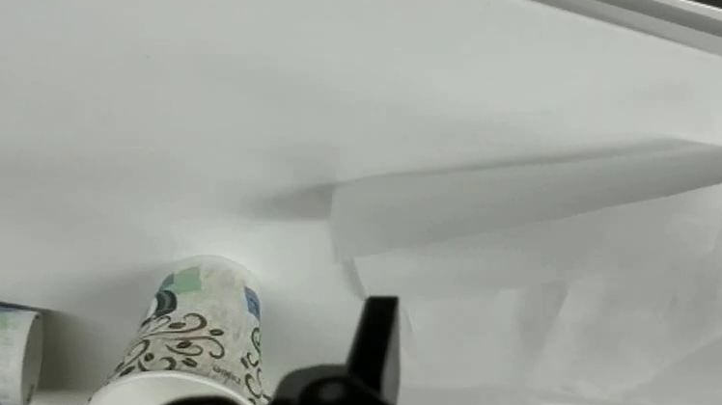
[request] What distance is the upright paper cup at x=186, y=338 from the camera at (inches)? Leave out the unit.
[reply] 14.8
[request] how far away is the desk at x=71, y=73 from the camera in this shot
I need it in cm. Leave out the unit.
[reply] 38.7
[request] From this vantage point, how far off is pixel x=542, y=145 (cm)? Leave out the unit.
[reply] 40.4
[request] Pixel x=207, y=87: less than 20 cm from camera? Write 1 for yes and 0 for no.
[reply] 0
